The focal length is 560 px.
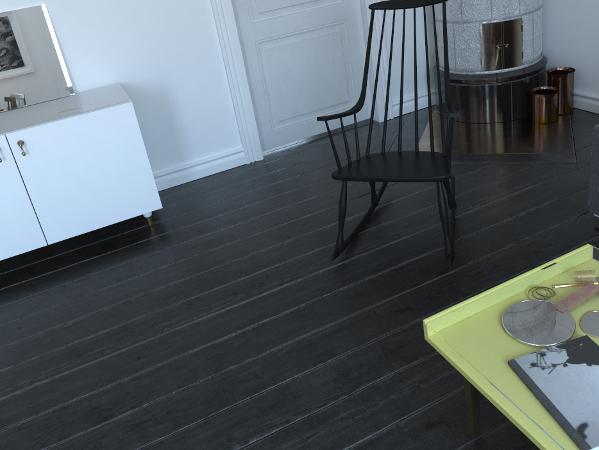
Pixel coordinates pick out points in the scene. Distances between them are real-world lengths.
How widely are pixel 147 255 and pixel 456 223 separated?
1552 millimetres

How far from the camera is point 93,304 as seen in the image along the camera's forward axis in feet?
8.60

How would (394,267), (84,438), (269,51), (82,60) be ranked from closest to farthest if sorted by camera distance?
1. (84,438)
2. (394,267)
3. (82,60)
4. (269,51)

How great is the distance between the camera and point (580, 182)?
2843mm

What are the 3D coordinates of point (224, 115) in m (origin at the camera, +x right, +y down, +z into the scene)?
(-0.49, -0.71, 3.63)

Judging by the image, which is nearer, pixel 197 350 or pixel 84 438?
pixel 84 438

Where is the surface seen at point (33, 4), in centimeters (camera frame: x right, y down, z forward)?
(-144, -118, 296)

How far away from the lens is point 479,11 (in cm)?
341

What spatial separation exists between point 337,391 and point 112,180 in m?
1.69

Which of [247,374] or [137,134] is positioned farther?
[137,134]

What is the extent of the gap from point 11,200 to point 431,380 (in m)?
2.14

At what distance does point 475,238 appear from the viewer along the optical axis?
2.56 meters

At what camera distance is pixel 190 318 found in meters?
2.40

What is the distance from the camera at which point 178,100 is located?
11.4ft

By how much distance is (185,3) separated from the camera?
326 centimetres

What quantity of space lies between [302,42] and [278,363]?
235cm

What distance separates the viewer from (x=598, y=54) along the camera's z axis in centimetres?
342

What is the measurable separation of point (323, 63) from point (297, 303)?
6.72ft

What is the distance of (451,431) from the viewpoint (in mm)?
1712

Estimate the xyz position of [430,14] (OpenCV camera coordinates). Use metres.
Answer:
(0.95, -1.52, 3.94)

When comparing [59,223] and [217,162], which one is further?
[217,162]

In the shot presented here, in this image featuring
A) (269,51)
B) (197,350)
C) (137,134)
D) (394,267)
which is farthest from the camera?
(269,51)

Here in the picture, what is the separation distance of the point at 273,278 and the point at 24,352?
1.06 metres
